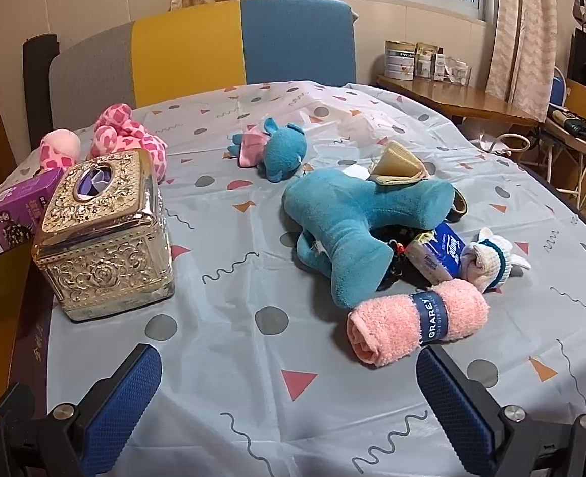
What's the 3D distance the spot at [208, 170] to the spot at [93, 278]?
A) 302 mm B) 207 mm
A)
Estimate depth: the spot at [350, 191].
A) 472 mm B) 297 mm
B)
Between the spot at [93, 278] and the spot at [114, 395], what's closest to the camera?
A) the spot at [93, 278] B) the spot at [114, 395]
B)
